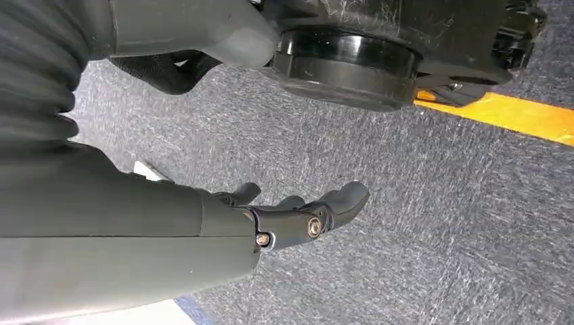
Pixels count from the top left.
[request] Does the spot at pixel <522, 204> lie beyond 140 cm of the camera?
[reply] no
